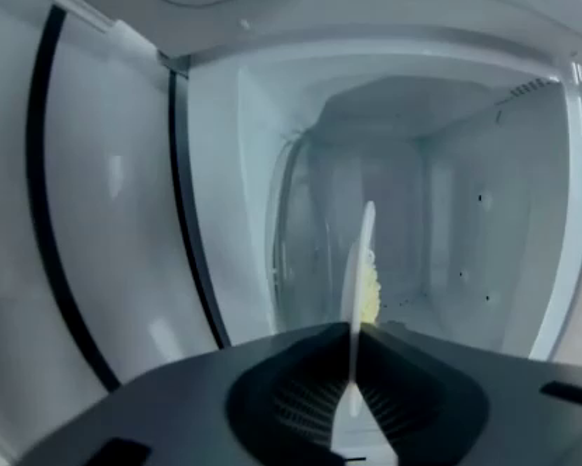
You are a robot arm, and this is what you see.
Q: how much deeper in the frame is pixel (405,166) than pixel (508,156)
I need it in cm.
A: 17.8 centimetres.
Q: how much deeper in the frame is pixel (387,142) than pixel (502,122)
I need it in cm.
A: 17.4 centimetres.
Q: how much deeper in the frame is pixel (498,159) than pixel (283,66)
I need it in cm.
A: 3.0 centimetres.
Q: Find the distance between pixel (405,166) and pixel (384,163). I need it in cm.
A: 3.4 centimetres.
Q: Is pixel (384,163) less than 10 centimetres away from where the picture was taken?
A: No.
